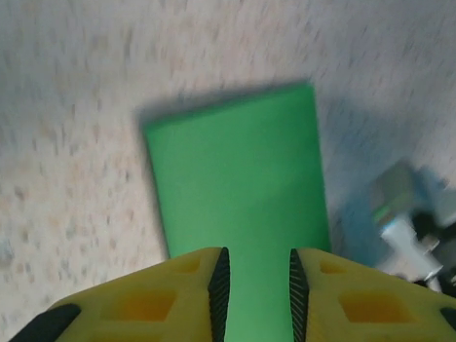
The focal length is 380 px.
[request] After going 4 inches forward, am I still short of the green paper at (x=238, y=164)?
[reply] No.
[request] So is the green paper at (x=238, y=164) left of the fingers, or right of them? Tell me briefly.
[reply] Looks like left.
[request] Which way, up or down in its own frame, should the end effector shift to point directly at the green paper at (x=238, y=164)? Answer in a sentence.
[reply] Go down.
